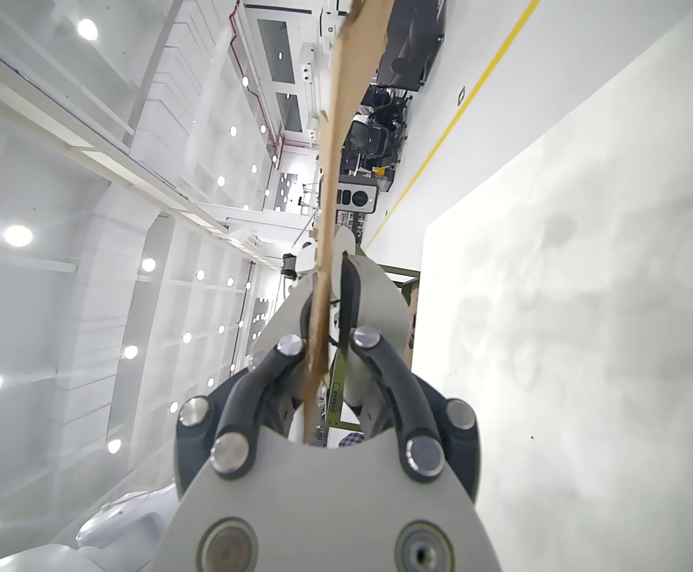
Find which of the point at (x=155, y=457) and the point at (x=99, y=110) lies farther from the camera.
The point at (x=155, y=457) is the farther one.
Distance, the point at (x=155, y=457) to the point at (x=202, y=145)?
5.54 m or so.
I'd like the distance from the camera to the point at (x=238, y=426).
It's roughly 0.06 m from the lens.
distance the point at (x=594, y=339) and the point at (x=99, y=110)
4.62 m
